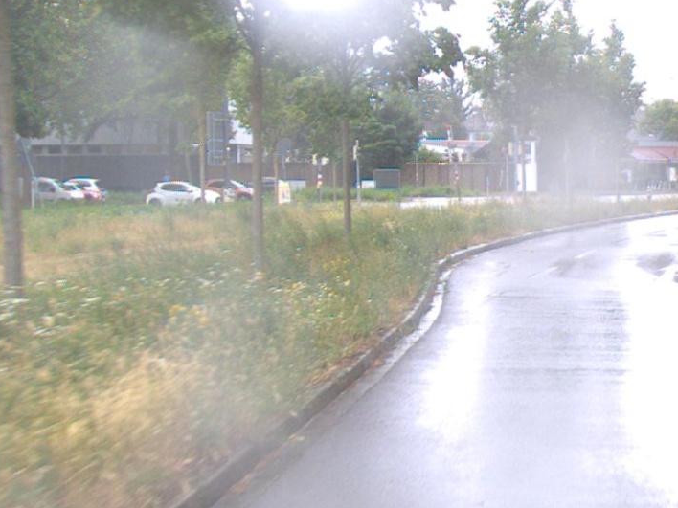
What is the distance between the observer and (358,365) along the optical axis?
11.6m

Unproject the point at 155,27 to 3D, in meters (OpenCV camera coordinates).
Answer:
(-2.06, -2.47, 18.01)

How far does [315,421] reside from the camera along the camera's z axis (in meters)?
9.64

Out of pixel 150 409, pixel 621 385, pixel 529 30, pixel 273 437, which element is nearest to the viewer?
pixel 150 409

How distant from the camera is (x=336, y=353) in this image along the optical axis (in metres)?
11.5

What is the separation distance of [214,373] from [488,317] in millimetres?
9289

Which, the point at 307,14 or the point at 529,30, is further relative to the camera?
the point at 529,30

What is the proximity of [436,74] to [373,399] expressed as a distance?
1364 centimetres

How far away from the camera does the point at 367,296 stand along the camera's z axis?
15.6 metres

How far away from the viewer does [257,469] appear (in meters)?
8.12

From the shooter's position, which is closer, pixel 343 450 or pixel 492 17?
pixel 343 450

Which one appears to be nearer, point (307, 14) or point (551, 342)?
point (551, 342)

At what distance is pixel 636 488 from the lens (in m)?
7.55

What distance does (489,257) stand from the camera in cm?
2825

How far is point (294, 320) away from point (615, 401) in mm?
2334

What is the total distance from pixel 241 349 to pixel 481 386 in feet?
6.89

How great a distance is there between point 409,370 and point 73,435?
581 centimetres

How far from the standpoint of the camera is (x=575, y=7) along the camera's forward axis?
48.8 m

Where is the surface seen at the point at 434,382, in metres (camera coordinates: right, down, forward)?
(0.70, 0.89, 11.38)

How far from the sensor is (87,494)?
644cm

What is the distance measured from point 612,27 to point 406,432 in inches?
1912

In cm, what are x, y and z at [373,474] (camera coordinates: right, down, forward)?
(19, 109, 816)

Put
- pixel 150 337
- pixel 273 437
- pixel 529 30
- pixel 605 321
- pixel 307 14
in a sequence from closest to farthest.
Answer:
pixel 273 437 → pixel 150 337 → pixel 605 321 → pixel 307 14 → pixel 529 30
